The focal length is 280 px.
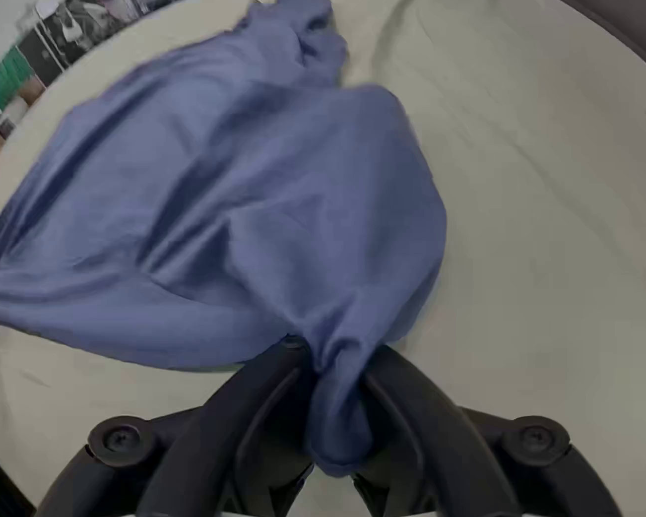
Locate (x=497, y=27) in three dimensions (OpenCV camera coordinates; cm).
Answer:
(23.8, -29.6, 23.9)

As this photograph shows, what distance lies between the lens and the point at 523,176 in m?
0.163

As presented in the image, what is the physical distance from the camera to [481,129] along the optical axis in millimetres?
179

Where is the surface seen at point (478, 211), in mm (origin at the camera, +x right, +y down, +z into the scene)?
(102, -28, 165)

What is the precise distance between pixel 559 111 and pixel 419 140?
0.144 m

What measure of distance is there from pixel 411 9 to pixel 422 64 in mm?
196

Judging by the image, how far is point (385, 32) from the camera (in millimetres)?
272

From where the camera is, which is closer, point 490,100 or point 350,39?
point 490,100

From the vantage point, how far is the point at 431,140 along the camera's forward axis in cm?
18.8

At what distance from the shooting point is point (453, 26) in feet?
0.836

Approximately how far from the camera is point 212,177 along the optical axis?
166mm

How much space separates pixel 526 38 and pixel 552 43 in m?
0.040

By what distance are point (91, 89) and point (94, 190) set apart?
2.452 feet

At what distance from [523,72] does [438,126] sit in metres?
0.142

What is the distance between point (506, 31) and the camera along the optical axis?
9.18 inches

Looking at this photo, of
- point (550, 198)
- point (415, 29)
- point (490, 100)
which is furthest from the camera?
point (415, 29)

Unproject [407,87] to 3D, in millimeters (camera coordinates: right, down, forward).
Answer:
(77, -151, 214)

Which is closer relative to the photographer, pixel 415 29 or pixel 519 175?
pixel 519 175

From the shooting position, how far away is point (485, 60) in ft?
0.696

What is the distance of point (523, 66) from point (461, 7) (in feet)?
0.664

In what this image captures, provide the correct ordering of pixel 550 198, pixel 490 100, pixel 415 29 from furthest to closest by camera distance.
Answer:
pixel 415 29 → pixel 490 100 → pixel 550 198

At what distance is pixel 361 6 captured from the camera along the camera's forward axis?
331mm
